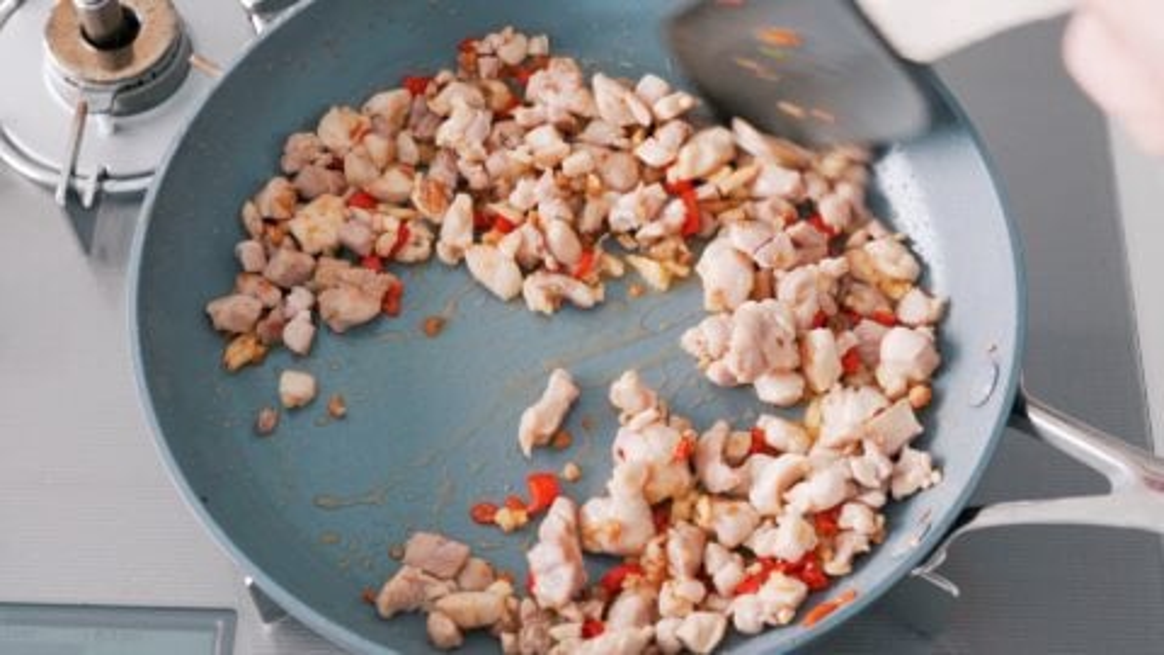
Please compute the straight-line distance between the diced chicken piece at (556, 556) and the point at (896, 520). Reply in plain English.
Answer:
About 111 mm apart.
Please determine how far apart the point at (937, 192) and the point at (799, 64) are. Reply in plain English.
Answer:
Around 68 mm.
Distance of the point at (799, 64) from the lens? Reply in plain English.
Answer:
Approximately 900 mm.
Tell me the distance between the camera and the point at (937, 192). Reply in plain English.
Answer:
The depth is 921 mm.
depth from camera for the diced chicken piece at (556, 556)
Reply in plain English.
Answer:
Roughly 861 mm.
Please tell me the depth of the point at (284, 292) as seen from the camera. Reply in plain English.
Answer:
It's roughly 923 mm from the lens.
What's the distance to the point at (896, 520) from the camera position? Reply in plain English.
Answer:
Around 871 mm.
